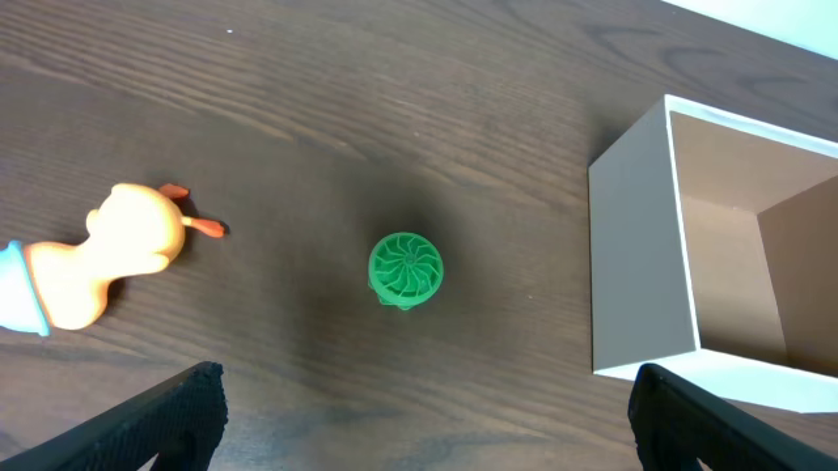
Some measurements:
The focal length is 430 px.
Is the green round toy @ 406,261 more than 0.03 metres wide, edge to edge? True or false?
true

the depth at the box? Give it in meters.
0.375 metres

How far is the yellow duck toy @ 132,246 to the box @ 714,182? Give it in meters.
0.452 metres

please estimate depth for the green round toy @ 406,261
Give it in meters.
0.290 metres

